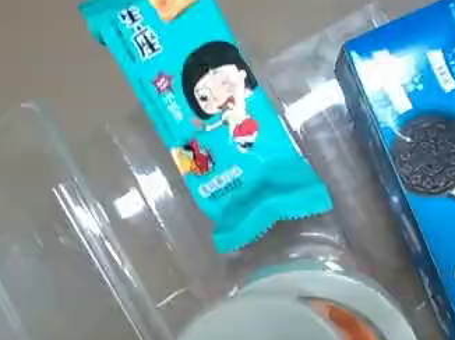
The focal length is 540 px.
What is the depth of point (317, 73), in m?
0.34
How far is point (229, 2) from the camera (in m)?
0.34
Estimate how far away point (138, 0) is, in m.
0.22
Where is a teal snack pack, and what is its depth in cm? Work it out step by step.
Position in the image: (159, 21)
Edges: (157, 131), (255, 78)
Size in pixels = √((255 - 157)² + (131 - 78)²) = 111 px
Real size ≈ 4.5 cm
Depth = focal length · real size / size in pixels = 540 · 4.5 / 111 = 21.9 cm
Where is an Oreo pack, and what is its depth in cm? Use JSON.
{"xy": [426, 109], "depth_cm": 26.0}
